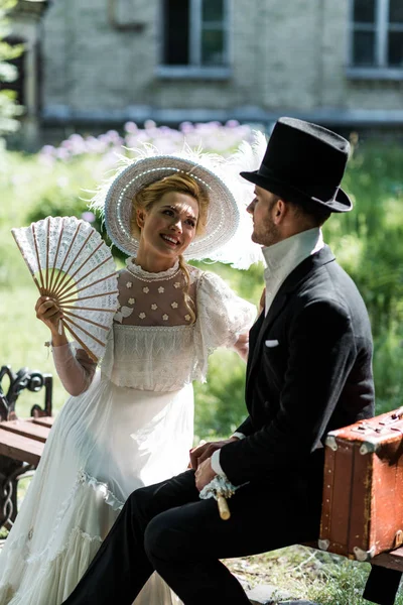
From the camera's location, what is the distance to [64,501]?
612 cm

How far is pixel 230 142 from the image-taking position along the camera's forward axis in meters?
19.9

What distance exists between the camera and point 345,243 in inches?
610

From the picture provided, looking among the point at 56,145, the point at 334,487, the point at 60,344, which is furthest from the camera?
the point at 56,145

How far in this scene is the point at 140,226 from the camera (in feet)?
21.4

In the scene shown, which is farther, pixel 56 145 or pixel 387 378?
pixel 56 145

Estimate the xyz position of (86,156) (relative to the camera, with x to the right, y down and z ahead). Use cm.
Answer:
(-148, -187, 2181)

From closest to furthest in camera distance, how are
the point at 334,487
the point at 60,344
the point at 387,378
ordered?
the point at 334,487
the point at 60,344
the point at 387,378

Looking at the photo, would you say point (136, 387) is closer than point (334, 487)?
No

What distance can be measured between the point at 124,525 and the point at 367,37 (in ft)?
89.7

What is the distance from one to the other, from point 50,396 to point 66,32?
23.0 metres

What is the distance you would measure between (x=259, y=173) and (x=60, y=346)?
1.16m

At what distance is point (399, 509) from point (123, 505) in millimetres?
1128

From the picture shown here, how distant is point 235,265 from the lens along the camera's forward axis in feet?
21.7

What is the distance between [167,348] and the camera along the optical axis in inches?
250

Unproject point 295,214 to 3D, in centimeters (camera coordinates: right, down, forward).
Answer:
(28, -27, 511)

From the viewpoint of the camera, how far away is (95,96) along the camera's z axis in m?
31.2

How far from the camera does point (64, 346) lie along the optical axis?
5.98 m

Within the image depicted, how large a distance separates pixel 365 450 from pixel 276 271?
74cm

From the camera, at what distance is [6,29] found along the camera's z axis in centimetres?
1816

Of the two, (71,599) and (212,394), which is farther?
(212,394)

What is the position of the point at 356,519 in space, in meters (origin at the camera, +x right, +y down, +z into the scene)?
(0.44, 0.62, 4.84)

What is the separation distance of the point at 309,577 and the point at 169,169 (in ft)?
6.81
